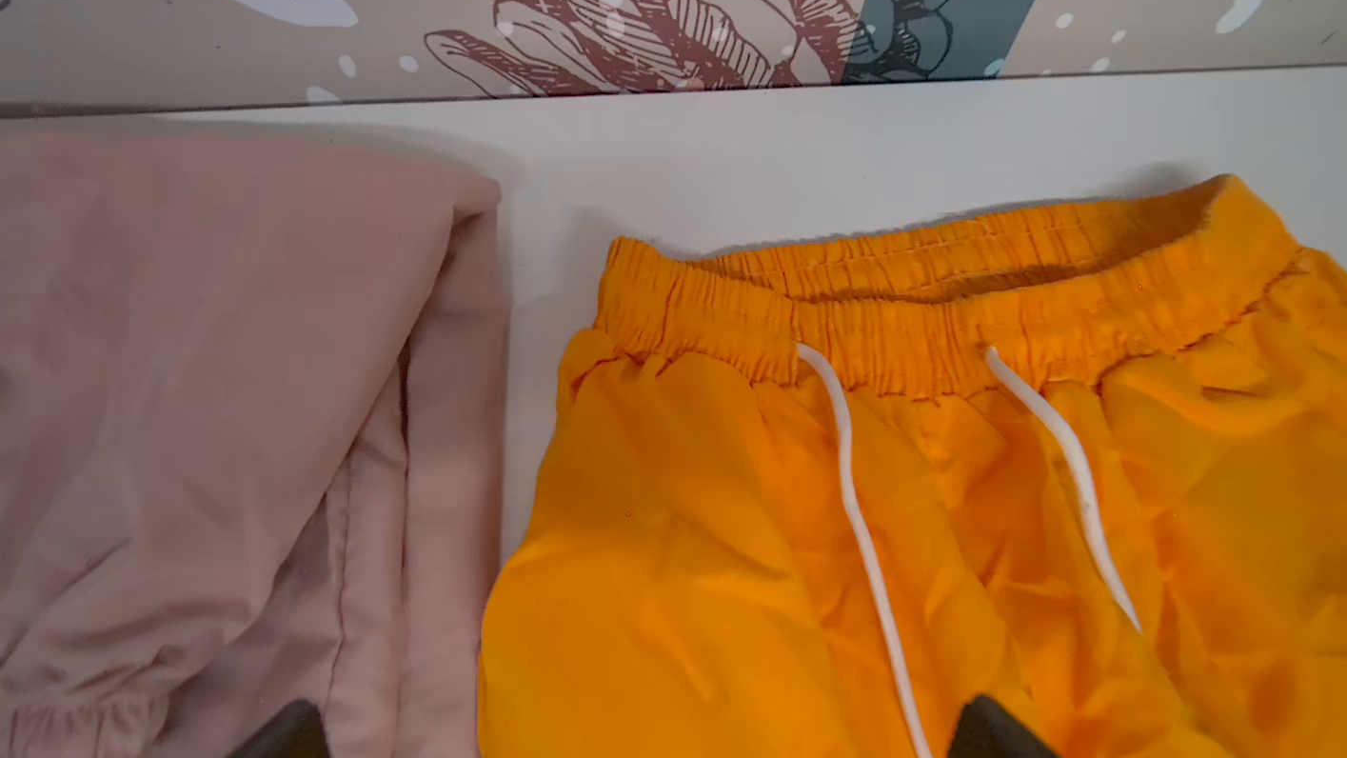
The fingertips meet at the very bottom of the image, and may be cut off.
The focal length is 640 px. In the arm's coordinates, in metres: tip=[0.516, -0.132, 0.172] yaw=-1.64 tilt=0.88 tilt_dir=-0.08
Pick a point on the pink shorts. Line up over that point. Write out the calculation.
Pink shorts: pixel (73, 448)
Where the gripper would land: (624, 699)
Offset right in the image ≈ -0.200 m
Offset up in the image ≈ 0.077 m
Image right, in the arm's axes = (cos(yaw), sin(yaw)) = (cos(-1.64), sin(-1.64)) = (-0.069, -0.998)
Image up, in the arm's axes = (-sin(yaw), cos(yaw)) = (0.998, -0.069)
Move = offset right × image right + offset up × image up = -0.200 × (-0.069, -0.998) + 0.077 × (0.998, -0.069) = (0.091, 0.194) m
Goal = tip + move = (0.516, -0.132) + (0.091, 0.194) = (0.607, 0.062) m
Length of the move = √(0.091² + 0.194²) = 0.214 m
Lined up already (within 0.02 m)? 0.214 ≥ 0.02, so no
